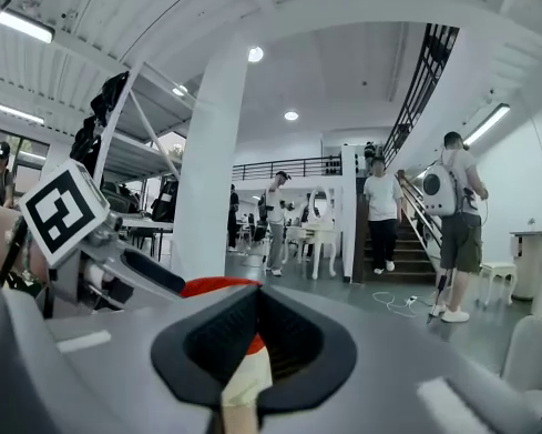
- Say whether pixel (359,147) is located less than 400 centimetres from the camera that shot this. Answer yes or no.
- No
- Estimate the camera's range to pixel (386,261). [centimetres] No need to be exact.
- I'd estimate 238 centimetres.
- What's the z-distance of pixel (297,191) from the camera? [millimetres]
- Maybe 6343 millimetres.
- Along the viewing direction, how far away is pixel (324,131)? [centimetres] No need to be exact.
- I'd say 606 centimetres.
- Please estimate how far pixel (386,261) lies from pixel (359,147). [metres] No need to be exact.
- Best guess: 5.46 metres.
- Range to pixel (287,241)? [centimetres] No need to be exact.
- Roughly 331 centimetres from the viewpoint.
